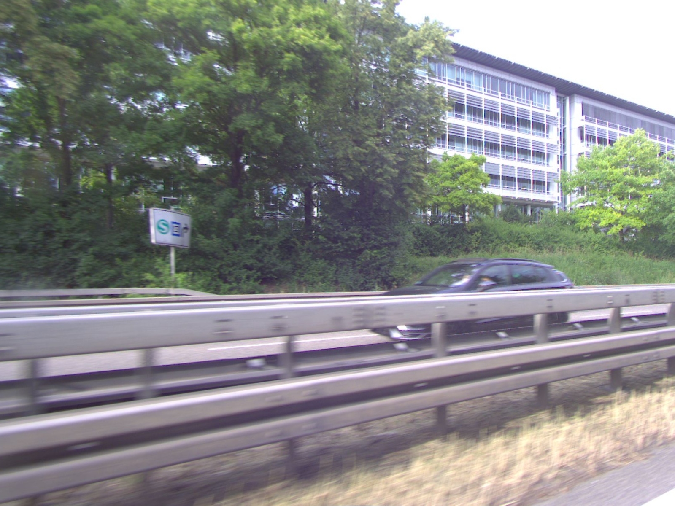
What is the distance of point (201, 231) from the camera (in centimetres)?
1494

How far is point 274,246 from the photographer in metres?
16.7

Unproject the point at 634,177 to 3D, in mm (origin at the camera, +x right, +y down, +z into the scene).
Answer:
(27458, -6724, 36757)

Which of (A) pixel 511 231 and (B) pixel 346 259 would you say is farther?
(A) pixel 511 231

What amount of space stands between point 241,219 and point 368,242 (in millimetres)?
5758

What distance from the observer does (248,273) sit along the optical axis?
16.5m

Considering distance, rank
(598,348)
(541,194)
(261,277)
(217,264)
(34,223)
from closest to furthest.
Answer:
(598,348), (34,223), (217,264), (261,277), (541,194)

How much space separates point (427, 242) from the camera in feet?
99.0

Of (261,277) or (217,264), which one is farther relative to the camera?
(261,277)

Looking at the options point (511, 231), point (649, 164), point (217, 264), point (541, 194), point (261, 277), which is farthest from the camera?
point (541, 194)

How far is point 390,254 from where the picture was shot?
62.8 ft

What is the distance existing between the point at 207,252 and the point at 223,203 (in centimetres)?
190

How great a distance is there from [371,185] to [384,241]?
2.99 m

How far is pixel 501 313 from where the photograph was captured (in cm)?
355

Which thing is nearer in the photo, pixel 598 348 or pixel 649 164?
pixel 598 348

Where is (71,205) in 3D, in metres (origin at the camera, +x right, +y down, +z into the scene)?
(-8.41, -1.44, 13.81)

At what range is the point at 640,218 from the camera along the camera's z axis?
36198 millimetres

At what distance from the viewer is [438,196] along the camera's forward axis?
29.4m

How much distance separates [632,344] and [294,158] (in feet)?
41.2

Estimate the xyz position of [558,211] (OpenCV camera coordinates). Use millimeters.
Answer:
(22237, -3957, 40366)

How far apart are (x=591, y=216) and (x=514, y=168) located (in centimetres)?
1132

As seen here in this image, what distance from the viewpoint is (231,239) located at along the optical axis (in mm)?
15993

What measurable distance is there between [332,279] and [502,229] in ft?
61.5
